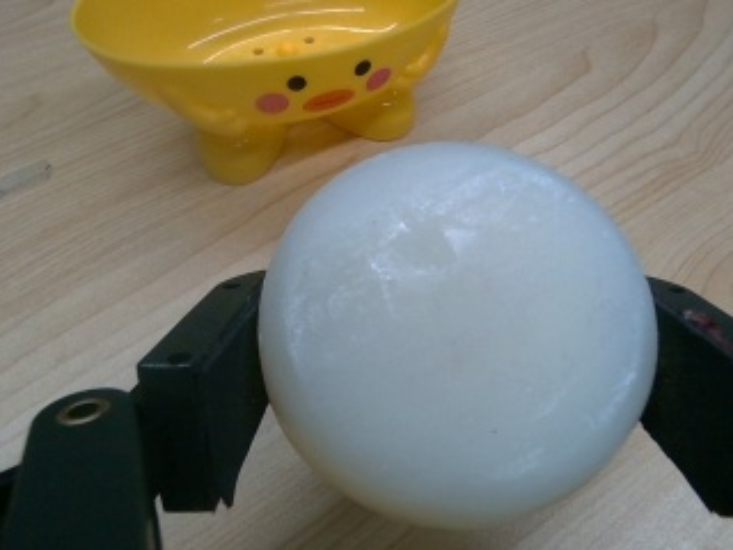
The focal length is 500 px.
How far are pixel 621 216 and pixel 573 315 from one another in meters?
0.144

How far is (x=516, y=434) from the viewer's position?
62 millimetres

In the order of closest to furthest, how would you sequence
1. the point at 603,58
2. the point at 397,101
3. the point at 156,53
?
the point at 156,53 < the point at 397,101 < the point at 603,58

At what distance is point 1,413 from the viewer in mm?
148

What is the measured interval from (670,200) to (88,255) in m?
0.219

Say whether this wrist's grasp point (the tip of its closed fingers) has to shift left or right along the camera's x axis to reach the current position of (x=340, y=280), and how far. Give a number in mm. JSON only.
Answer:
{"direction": "left", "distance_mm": 20}

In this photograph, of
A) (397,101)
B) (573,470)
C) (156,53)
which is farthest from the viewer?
(397,101)

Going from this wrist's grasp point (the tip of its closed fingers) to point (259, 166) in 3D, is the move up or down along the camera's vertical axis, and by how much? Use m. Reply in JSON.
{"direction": "up", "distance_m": 0.048}

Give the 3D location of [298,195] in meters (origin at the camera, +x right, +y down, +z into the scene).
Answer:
(-0.025, -0.030, 0.188)

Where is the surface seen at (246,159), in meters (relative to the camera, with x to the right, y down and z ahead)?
(-0.043, -0.042, 0.184)

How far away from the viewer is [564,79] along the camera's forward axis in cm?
22.6

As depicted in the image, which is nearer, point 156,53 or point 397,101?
point 156,53

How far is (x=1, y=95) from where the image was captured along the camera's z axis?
209 millimetres

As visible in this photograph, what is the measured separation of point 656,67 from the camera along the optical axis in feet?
0.763

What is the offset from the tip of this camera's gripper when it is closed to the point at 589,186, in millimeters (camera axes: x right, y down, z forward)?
(74, -43, 82)

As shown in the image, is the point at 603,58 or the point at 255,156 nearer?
the point at 255,156

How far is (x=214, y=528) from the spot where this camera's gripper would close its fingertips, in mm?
86

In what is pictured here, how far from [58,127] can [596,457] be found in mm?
220

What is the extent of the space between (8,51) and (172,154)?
97 millimetres

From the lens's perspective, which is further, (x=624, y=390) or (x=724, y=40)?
(x=724, y=40)

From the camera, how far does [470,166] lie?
0.073m

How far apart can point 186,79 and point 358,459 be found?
4.80 inches

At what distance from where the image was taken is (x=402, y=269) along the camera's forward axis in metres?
0.067

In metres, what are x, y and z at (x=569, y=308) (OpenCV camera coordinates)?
(0.028, 0.005, 0.066)

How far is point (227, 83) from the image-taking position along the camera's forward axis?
14.4cm

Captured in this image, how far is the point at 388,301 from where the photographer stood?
0.066 meters

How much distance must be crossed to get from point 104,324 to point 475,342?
138 mm
